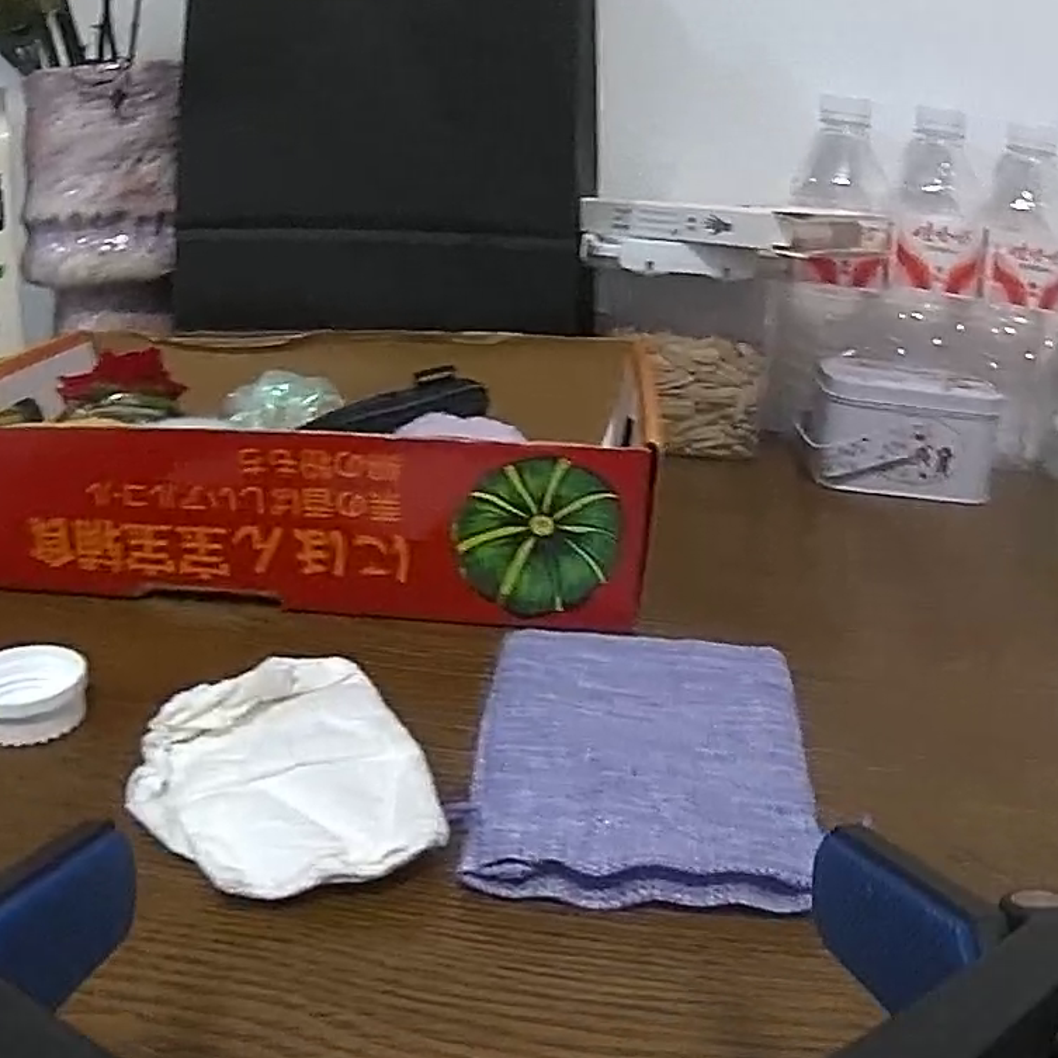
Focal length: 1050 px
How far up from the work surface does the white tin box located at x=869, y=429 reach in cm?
It stands 5.9 centimetres high.
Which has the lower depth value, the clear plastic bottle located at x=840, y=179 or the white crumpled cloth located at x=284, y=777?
The nearer one is the white crumpled cloth.
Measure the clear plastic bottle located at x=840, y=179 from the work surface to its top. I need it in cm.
It's 21.1 centimetres tall.
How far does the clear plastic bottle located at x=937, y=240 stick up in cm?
Its top is 21.4 centimetres up.
